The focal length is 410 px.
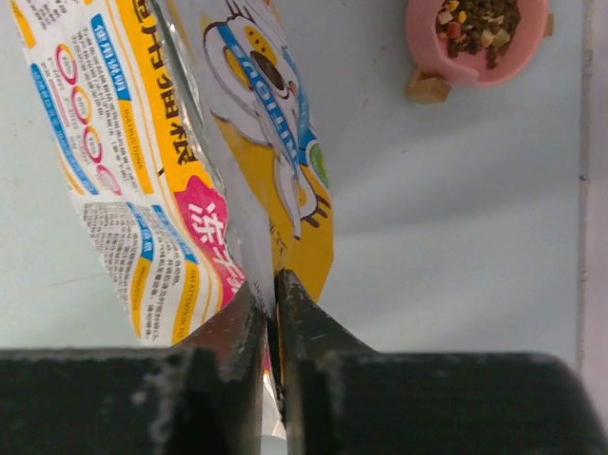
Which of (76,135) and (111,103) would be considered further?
(76,135)

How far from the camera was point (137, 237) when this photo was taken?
0.699ft

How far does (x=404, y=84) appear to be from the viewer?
1.397ft

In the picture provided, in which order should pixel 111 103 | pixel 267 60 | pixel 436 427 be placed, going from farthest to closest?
pixel 267 60 > pixel 111 103 > pixel 436 427

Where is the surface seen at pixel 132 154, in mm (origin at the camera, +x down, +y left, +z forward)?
(-31, 73, 170)

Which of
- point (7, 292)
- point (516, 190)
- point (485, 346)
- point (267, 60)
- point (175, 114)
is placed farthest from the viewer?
point (485, 346)

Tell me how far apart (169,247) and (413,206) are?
0.326m

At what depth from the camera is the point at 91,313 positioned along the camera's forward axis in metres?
0.373

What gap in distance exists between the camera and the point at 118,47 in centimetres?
15.1

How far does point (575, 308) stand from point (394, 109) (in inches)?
15.74

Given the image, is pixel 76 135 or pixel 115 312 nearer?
pixel 76 135

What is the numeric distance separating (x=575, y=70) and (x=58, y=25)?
541 mm

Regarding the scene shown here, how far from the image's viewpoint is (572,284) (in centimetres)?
57.7

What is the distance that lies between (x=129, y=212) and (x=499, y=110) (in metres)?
0.426

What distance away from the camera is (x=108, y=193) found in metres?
0.208

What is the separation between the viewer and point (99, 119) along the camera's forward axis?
177 millimetres

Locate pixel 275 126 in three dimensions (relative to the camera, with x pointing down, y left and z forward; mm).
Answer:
(-43, 12, 175)

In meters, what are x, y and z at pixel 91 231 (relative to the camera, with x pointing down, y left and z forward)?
(0.002, 0.126, 0.233)

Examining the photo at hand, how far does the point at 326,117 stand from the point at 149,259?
0.256 meters

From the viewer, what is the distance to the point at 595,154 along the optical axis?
532mm

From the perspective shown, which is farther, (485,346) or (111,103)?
(485,346)

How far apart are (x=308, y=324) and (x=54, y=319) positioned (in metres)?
0.363

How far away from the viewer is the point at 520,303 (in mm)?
552
